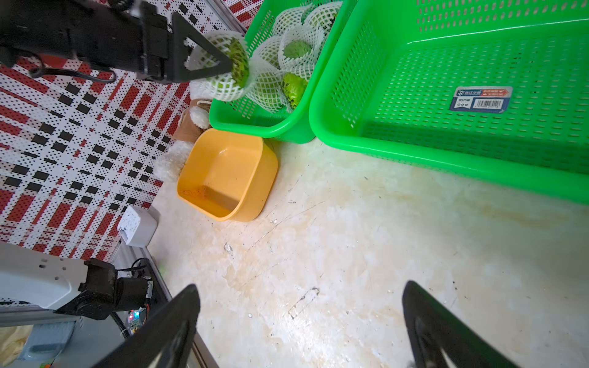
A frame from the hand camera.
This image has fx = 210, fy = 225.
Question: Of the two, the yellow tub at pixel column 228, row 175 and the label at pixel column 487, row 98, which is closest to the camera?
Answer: The label.

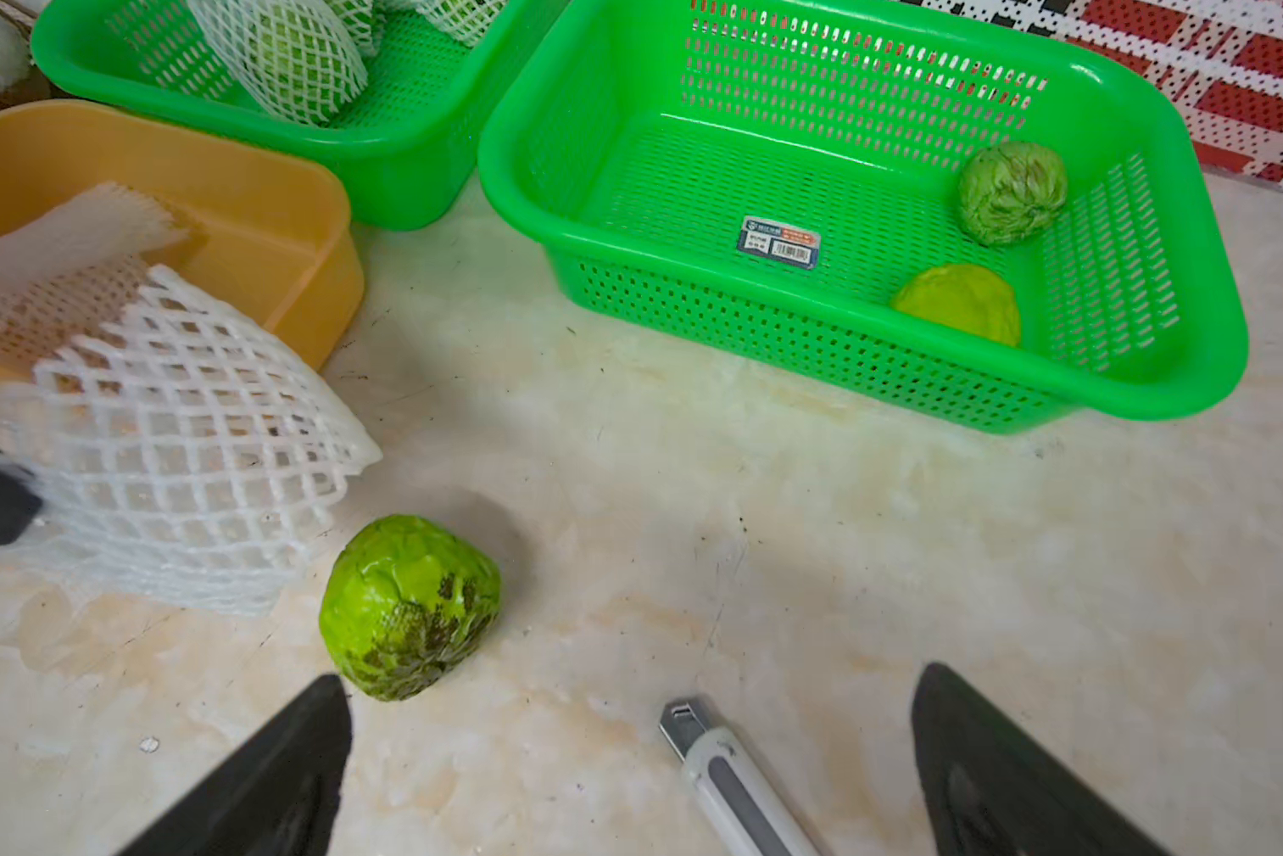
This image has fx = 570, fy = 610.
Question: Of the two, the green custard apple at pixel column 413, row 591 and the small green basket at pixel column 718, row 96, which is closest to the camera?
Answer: The green custard apple.

